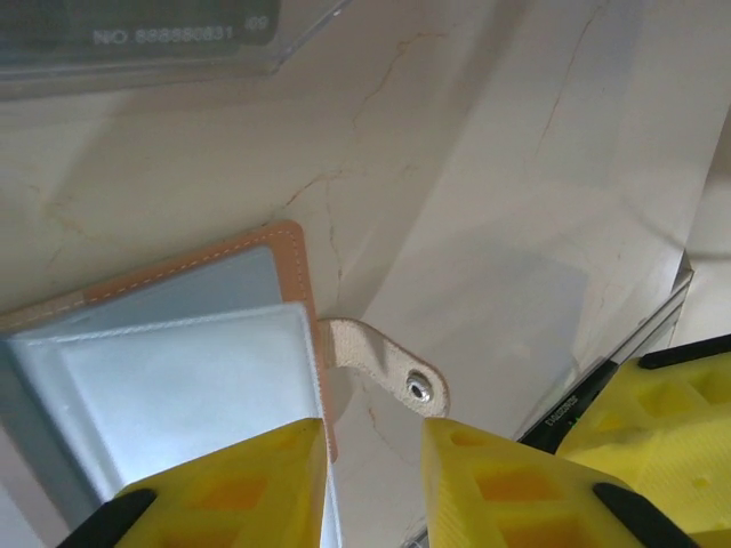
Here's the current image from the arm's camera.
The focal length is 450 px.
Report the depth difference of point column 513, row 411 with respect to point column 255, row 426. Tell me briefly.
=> Point column 513, row 411 sits 6.5 in further back.
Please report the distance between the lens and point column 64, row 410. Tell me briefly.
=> It's 4.0 in away.
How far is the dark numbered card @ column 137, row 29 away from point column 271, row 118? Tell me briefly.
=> It's about 1.5 in.
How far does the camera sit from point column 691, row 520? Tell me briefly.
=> 4.2 in or so.
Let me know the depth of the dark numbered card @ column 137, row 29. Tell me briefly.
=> Depth: 3.4 in.
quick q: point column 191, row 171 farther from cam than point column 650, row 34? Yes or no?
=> No.
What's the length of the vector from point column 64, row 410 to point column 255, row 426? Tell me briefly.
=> Just about 2.2 in.
